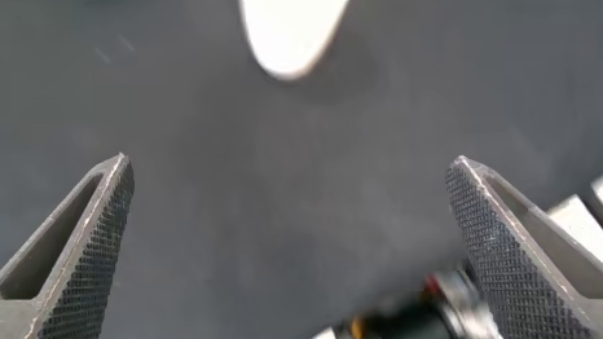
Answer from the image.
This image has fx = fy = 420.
The surface at (338, 57) vs the cream cup at (290, 12), which is nearer the lens?
Answer:
The cream cup at (290, 12)
How far into the scene is the surface at (315, 64), counting from the camera? No need to be exact.
Answer:
37 centimetres
The surface at (307, 87) closer than 80 centimetres to the lens? (Y/N)
Answer:
Y
